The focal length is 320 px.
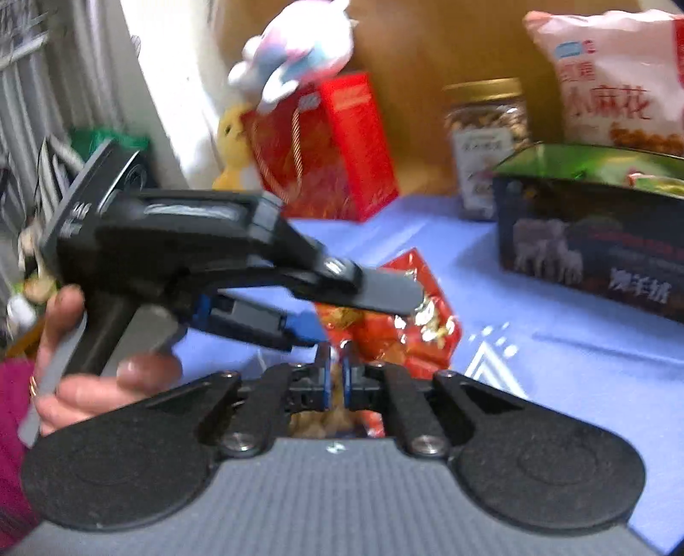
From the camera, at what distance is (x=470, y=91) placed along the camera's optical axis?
0.260 metres

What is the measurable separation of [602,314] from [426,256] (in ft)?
0.545

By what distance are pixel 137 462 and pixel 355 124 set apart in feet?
1.337

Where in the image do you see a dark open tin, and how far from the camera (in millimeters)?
(599,231), 150 millimeters

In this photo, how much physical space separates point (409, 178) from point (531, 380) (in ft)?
1.250

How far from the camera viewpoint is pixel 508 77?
0.921ft

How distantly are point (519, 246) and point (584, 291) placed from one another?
63 millimetres

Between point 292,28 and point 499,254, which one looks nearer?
point 499,254

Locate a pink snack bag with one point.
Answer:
[616, 81]

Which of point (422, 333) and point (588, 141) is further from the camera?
point (588, 141)

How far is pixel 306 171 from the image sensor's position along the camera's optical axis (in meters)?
0.425

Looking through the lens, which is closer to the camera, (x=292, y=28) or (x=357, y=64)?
(x=292, y=28)

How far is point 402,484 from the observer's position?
0.149ft

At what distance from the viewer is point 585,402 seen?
0.113 m

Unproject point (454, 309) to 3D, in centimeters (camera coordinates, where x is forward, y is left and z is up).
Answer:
(21.1, -8.4, -2.3)

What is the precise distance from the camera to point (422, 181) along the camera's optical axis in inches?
17.86

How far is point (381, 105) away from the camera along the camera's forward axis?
1.405ft

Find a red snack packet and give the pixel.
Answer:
[402, 317]

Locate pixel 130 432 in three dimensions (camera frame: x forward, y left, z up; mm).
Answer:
(52, 44, -34)

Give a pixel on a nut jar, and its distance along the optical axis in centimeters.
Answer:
(483, 141), 27.3 centimeters

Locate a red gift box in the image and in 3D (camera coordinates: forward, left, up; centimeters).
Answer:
(329, 150), at (37.8, 0.6, 15.7)

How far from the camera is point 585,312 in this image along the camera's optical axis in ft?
0.535
